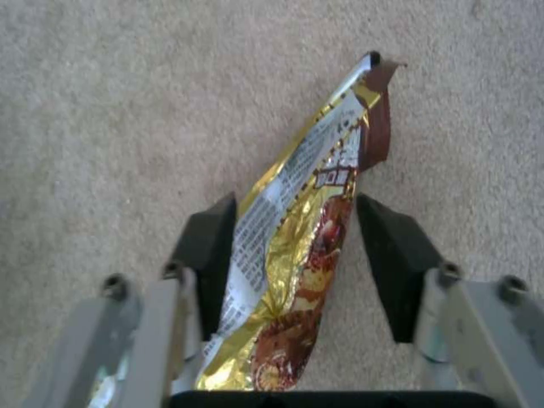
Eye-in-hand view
real distance the point at [250, 365] to the point at [270, 28] (mm): 158
which farther the point at [93, 123] vs the point at [292, 381]: point at [93, 123]
spatial distance the point at [470, 321] to the point at [453, 200] (mm): 121
distance between the point at [408, 110] and the point at [292, 381] (mm): 141
the point at [270, 28] distance from lens (mm): 188
the point at [453, 200] distance to camera (mm): 170
